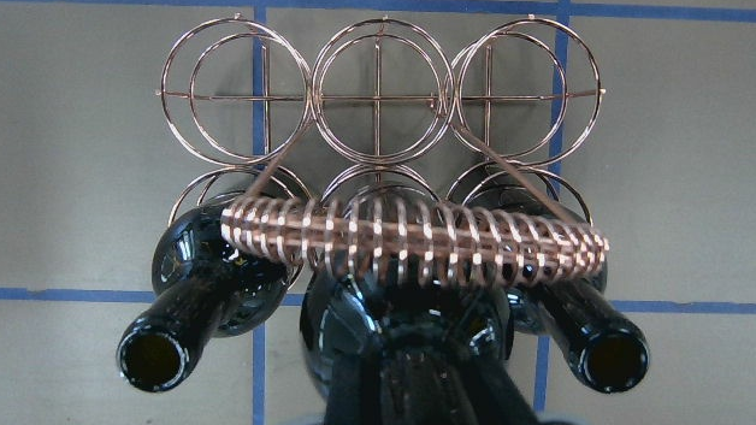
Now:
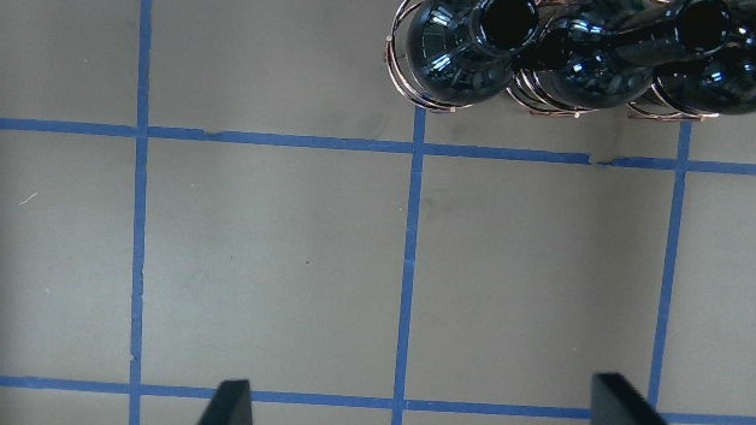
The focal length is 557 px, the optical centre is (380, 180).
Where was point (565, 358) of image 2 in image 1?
out of view
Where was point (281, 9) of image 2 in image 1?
[99, 159]
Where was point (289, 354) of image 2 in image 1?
out of view
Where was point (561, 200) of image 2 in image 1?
hidden
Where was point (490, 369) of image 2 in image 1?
out of view
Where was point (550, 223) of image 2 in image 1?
hidden
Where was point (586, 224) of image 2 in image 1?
hidden
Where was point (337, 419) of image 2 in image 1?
out of view
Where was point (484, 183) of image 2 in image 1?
hidden
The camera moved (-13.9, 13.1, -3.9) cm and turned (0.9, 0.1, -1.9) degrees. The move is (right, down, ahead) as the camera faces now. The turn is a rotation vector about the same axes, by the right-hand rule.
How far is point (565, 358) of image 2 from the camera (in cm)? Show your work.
Match in image 1: out of view, so can't triangulate
Depth by eye ≈ 52.0 cm
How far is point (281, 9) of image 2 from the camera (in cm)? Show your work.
Match in image 1: (99, 159)
Lens distortion: small
With the camera's turn undone = (99, 159) rotated by (-0.9, -0.1, 1.9) degrees = (99, 158)
Disparity in x = 99 - 281 = -182 px
Pixels from centre = 99 - 380 = -281 px
Depth = (focal length * move right - pixels from centre * move ahead) / disparity = (557 * (-13.9) - (-281) * (-3.9)) / (-182) = (-7742.3 - 1095.9) / (-182) = -8838.2 / (-182) = 48.6 cm
